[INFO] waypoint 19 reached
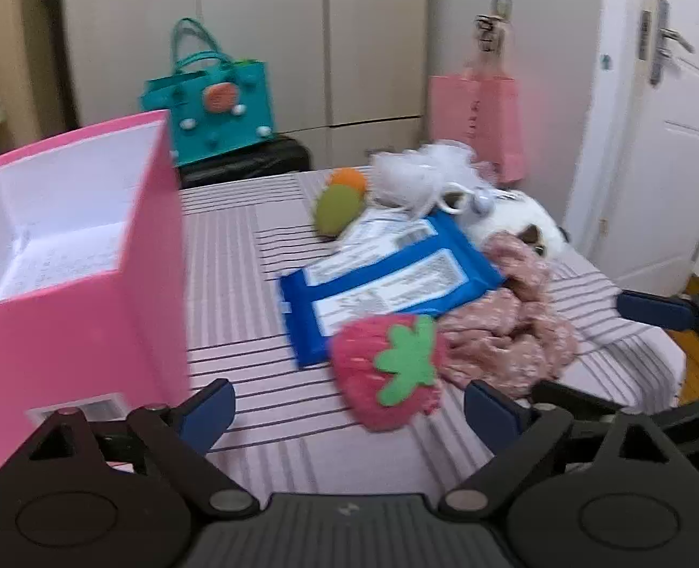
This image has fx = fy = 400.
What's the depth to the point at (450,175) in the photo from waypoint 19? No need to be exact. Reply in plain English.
I'd say 31 cm.
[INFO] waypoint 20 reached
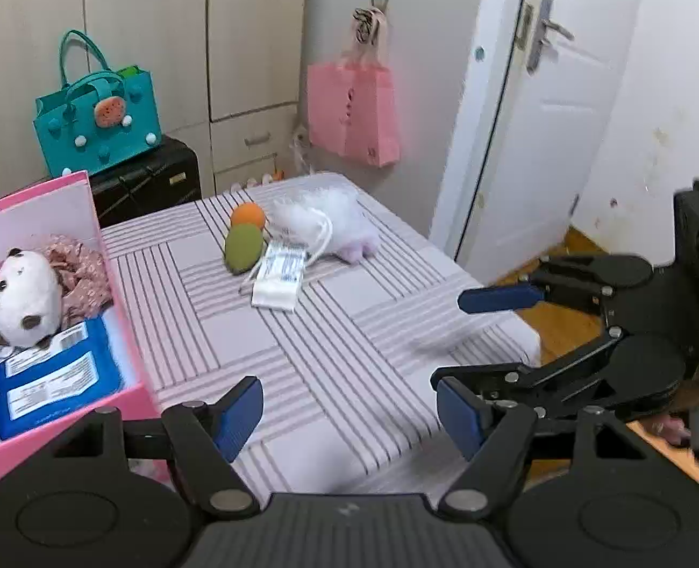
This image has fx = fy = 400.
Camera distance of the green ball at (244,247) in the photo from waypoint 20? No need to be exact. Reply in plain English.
40 cm, roughly.
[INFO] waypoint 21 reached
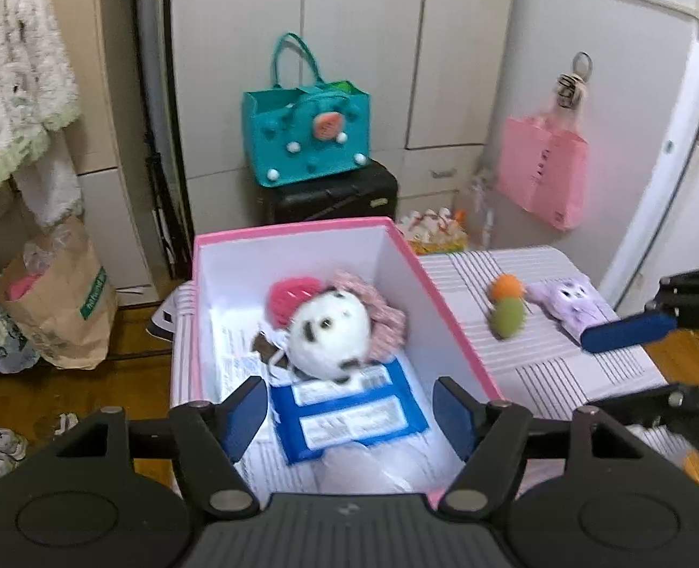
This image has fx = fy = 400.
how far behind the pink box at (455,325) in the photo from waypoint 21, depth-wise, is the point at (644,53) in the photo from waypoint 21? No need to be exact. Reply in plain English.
Roughly 34 cm.
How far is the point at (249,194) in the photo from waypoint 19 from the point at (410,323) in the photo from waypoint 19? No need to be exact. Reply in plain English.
Looks like 28 cm.
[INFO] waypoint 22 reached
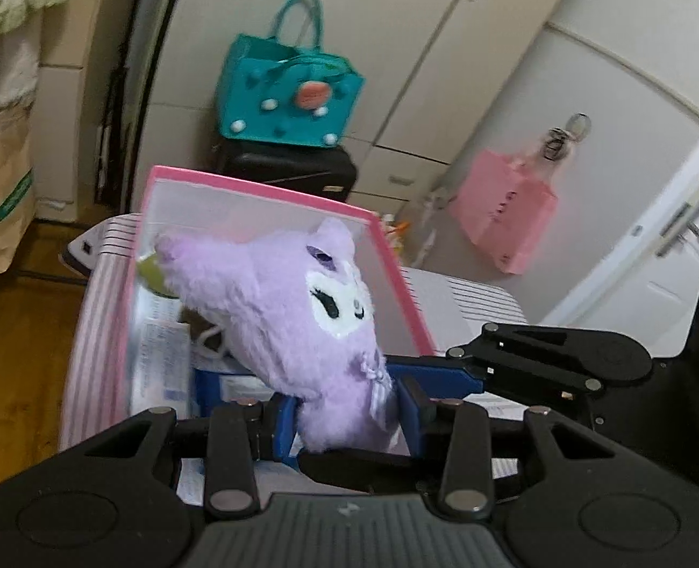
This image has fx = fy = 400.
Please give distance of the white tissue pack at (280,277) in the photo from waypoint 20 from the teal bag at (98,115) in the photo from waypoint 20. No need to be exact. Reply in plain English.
About 68 cm apart.
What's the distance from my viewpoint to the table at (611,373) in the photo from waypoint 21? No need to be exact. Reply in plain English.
42 cm, roughly.
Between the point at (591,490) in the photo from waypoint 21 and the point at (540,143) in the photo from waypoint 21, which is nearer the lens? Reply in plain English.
The point at (591,490) in the photo from waypoint 21 is in front.
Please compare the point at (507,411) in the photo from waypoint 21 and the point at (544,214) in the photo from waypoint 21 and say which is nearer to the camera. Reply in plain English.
Closer: the point at (507,411) in the photo from waypoint 21
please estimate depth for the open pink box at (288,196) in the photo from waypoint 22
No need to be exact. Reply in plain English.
Around 33 cm.
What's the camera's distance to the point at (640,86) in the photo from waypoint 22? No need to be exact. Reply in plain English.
Its depth is about 76 cm.
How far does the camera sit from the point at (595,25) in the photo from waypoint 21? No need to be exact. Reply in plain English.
77 cm, roughly.
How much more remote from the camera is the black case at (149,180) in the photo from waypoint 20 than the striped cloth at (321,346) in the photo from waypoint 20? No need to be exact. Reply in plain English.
Just about 51 cm.
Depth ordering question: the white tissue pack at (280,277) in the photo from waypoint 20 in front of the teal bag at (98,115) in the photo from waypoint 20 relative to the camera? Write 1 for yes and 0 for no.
1
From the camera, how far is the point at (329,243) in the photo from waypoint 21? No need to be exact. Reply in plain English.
It's roughly 42 cm from the lens.
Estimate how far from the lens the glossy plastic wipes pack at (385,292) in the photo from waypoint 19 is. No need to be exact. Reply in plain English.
It's about 24 cm away.
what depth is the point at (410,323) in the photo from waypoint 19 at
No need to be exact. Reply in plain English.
Its depth is about 21 cm.
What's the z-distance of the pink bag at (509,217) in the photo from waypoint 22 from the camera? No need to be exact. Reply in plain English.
Its depth is about 107 cm.
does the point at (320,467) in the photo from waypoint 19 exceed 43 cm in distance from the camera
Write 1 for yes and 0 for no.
0
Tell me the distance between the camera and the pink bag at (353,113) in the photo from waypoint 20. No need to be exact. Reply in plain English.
About 104 cm.
